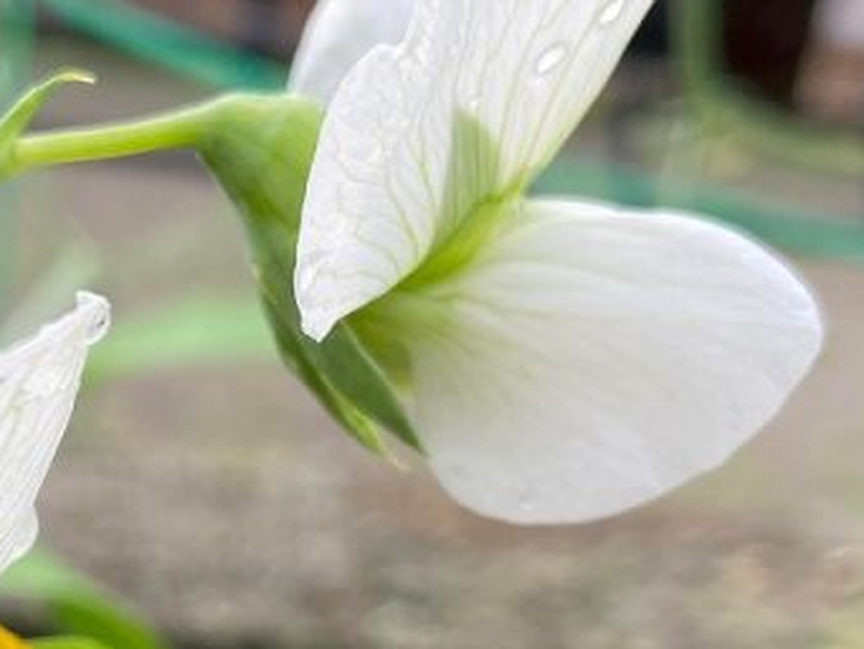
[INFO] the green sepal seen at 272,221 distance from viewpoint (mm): 110
